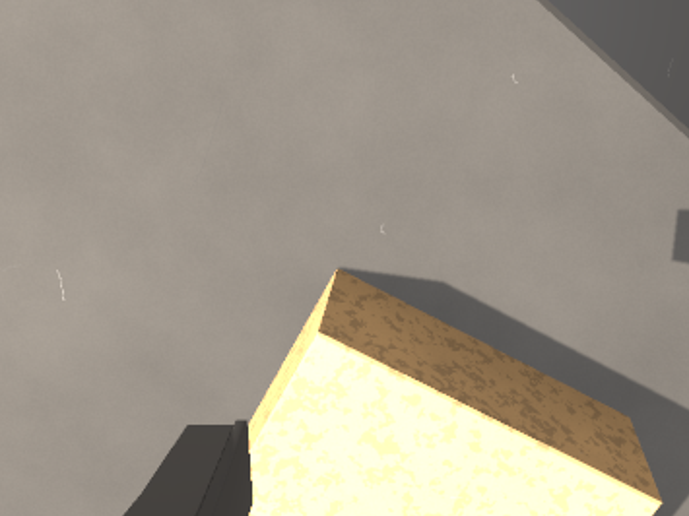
How far away from the viewer does the box at (412, 466) sit? Give it in mm. Return JSON.
=> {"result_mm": 222}
How far does the camera sit from the point at (554, 334)? Give it in mm. Return JSON.
=> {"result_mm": 250}
Tell me the distance from the camera to the point at (72, 129). Give it in mm. Return JSON.
=> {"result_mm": 242}
How far does the point at (495, 466) lie from the point of view of this shot? Give it in mm. Return JSON.
=> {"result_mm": 219}
Is distance camera to the point at (177, 427) smaller than 400 millimeters? Return JSON.
=> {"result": true}
How far does the camera sit from the point at (224, 342)? Give it in mm. Return JSON.
=> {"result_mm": 262}
Along the viewing direction, how far away is the point at (418, 24)? Give it in mm. Return JSON.
=> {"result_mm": 220}
Straight-line distance, the box at (412, 466) to the point at (224, 47)? Give it in mm. Return JSON.
=> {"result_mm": 123}
